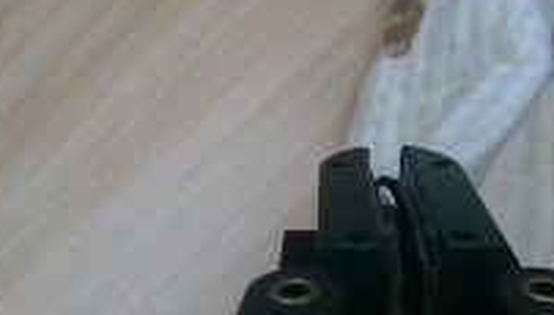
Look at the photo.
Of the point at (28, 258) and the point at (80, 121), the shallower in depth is the point at (28, 258).
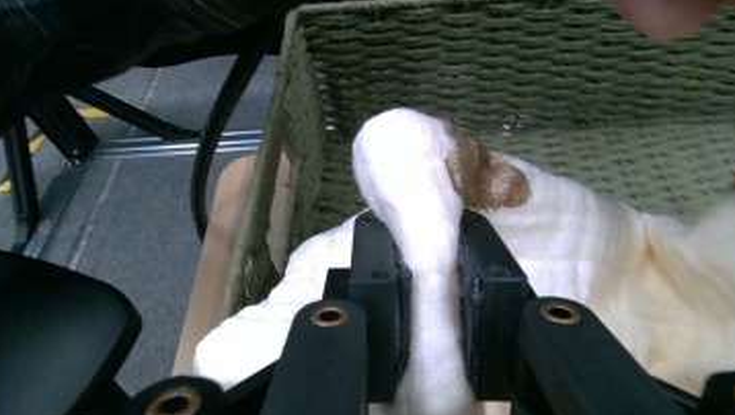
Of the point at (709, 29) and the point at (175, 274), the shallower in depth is the point at (709, 29).
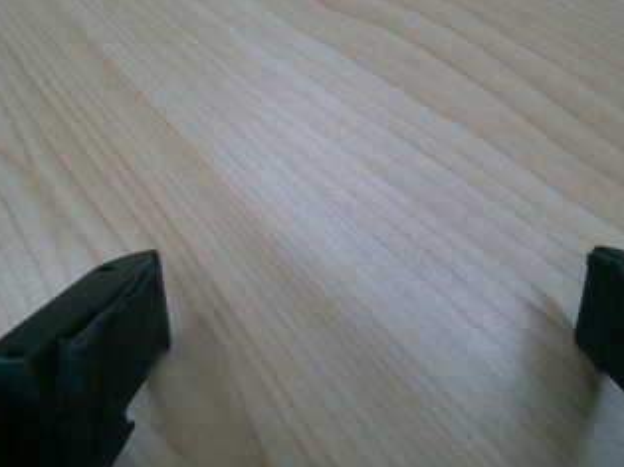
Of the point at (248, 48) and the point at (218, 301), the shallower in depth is the point at (218, 301).
